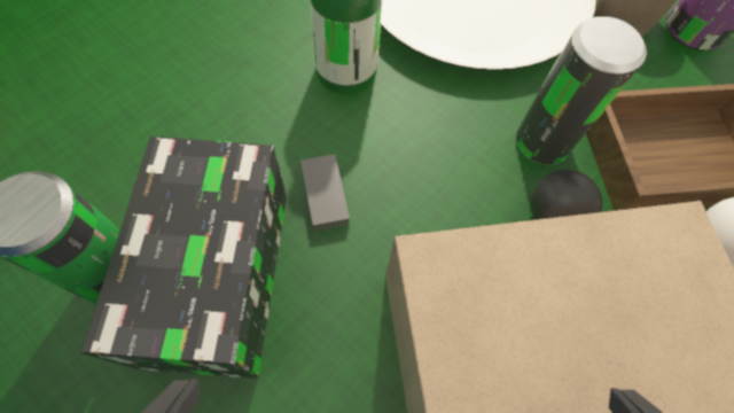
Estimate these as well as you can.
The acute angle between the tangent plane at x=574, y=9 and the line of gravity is 61°.
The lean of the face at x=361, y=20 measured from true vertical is 0°.
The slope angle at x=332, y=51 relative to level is 90°.
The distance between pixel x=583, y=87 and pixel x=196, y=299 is 12.2 inches.
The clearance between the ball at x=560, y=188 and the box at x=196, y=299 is 8.3 inches.
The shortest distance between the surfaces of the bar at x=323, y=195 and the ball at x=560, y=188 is 6.1 inches.
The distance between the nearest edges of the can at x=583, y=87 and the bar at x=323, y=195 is 6.9 inches.
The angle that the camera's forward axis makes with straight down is 25°.
